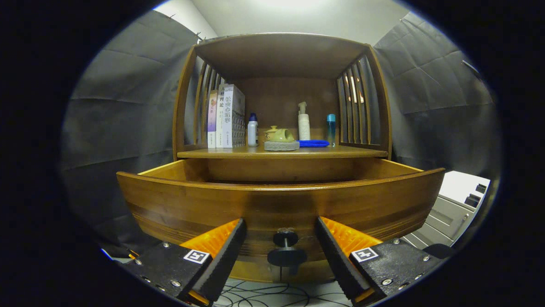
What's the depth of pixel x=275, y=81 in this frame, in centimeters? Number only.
63.4
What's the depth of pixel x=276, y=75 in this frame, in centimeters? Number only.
60.9
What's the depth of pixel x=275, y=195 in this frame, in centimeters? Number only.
14.3
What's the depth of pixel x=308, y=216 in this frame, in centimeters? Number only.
14.5
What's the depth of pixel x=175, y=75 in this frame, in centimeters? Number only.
81.5
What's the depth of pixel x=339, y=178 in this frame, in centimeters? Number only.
45.1
